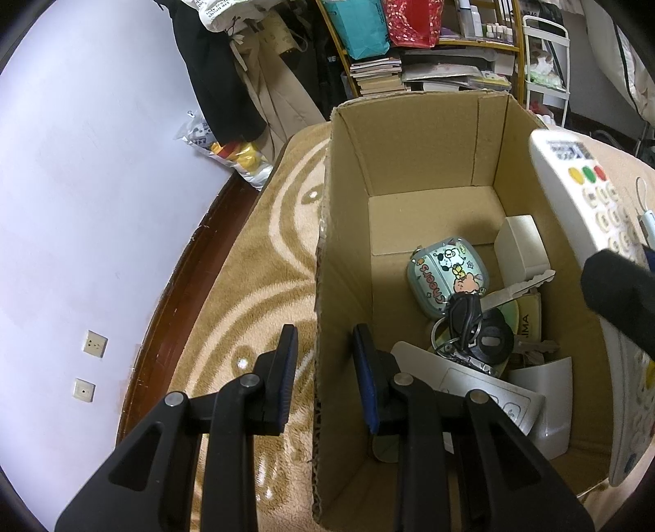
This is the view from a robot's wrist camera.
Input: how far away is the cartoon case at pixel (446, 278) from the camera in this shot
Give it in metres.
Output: About 0.159 m
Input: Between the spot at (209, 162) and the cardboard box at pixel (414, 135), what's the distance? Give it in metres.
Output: About 1.056 m
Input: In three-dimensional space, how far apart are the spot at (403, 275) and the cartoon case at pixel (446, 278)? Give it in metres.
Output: About 0.047 m
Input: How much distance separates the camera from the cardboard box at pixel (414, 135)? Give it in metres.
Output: About 0.178 m
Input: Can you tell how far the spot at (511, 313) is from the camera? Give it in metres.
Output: About 0.130 m
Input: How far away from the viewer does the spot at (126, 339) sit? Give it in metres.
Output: About 0.754 m
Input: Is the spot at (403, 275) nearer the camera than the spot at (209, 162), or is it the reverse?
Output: The spot at (403, 275)
